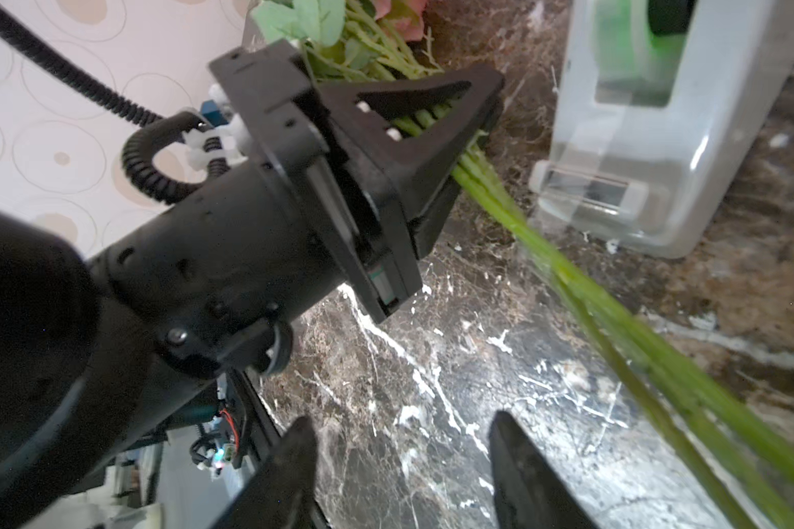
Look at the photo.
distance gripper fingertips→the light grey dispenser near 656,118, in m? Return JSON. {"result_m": 0.118}
